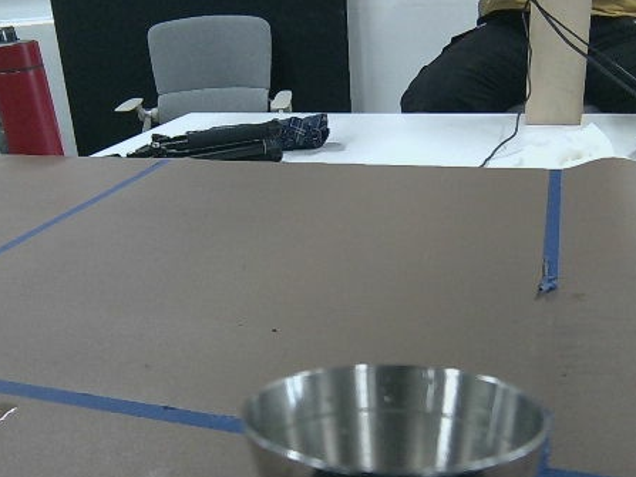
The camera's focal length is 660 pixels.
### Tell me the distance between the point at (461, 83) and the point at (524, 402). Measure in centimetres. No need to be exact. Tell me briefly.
The point at (461, 83) and the point at (524, 402) are 122 cm apart.

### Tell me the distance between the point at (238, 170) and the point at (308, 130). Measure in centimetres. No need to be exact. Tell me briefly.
The point at (238, 170) and the point at (308, 130) are 45 cm apart.

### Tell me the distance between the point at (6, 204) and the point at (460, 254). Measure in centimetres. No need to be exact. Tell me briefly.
The point at (6, 204) and the point at (460, 254) are 43 cm apart.

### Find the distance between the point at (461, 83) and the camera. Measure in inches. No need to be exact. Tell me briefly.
The depth of the point at (461, 83) is 54 in.

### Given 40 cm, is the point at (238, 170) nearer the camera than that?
No

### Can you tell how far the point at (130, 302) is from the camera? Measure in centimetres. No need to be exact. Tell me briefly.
Relative to the camera, the point at (130, 302) sits at a depth of 42 cm.

